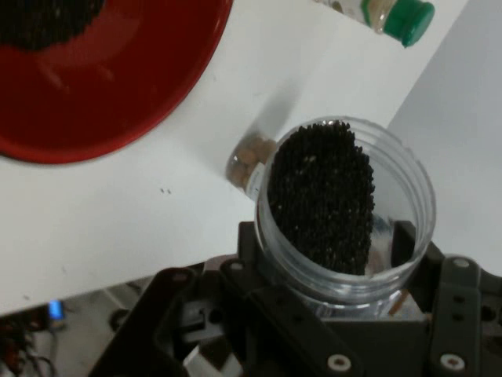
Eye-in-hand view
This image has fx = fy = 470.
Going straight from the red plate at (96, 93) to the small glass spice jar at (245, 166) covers 22.4 cm.
